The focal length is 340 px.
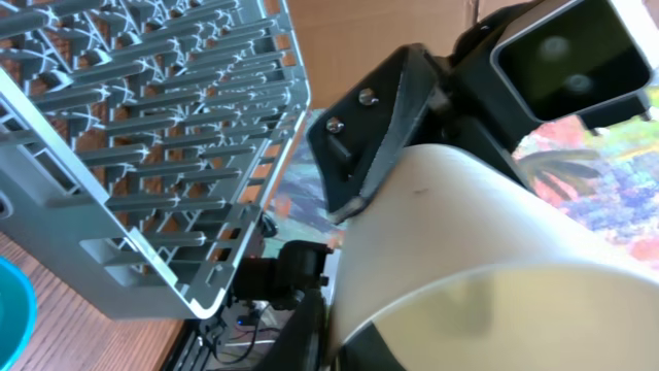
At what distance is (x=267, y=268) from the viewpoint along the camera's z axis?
0.453 metres

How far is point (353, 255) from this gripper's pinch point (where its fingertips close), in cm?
1.7

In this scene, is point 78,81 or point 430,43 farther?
point 430,43

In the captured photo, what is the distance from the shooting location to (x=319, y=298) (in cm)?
8.6

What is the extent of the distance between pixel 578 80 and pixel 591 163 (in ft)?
2.868

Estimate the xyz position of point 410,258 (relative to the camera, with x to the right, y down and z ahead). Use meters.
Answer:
(0.018, 0.016, 0.075)

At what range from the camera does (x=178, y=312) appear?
0.302 metres

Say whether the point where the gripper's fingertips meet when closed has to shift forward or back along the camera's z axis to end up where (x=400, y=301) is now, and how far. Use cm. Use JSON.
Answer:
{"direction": "back", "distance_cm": 2.9}

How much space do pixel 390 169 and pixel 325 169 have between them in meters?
0.029

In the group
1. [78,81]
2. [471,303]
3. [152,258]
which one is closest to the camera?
[471,303]

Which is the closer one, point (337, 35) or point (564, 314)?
point (564, 314)

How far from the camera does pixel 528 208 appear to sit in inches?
3.30

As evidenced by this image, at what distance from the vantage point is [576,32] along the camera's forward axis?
126 millimetres

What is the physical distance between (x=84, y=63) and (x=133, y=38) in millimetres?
66

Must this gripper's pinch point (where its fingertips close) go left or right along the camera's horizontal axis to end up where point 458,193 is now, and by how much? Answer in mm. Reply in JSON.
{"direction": "right", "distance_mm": 37}

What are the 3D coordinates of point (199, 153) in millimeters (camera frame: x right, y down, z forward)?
(-175, -45, 445)

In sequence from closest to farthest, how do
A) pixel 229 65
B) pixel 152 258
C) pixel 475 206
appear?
1. pixel 475 206
2. pixel 152 258
3. pixel 229 65

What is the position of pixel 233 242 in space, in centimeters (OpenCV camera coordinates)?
(-11.3, 6.5, 38.9)

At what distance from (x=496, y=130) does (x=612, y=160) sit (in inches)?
34.75

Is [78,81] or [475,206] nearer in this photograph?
[475,206]

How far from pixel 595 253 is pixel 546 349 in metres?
0.055

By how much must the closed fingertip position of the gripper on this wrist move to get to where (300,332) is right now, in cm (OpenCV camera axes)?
(-0.5, -0.4, -2.8)

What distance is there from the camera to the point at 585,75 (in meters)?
0.132

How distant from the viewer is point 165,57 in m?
0.410

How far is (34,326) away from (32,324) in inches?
0.86

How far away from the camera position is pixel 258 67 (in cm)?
52.8

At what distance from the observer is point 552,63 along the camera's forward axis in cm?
13.5
